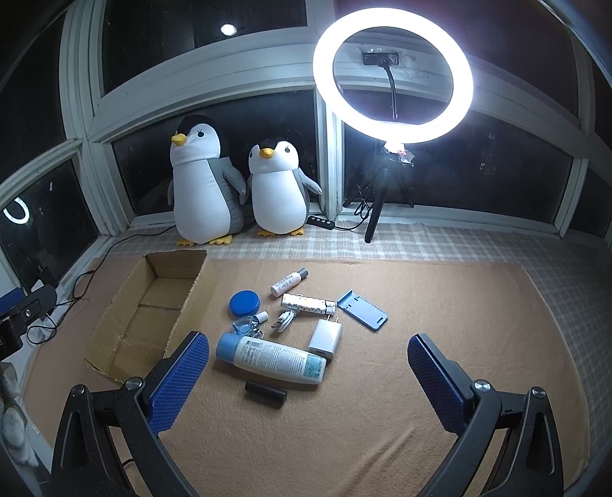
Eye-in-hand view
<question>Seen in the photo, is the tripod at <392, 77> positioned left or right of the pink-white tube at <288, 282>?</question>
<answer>Right.</answer>
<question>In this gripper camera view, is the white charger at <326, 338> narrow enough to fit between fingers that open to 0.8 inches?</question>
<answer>No.</answer>
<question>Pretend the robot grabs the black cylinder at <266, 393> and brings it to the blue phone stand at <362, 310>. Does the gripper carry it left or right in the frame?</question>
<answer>Right.</answer>
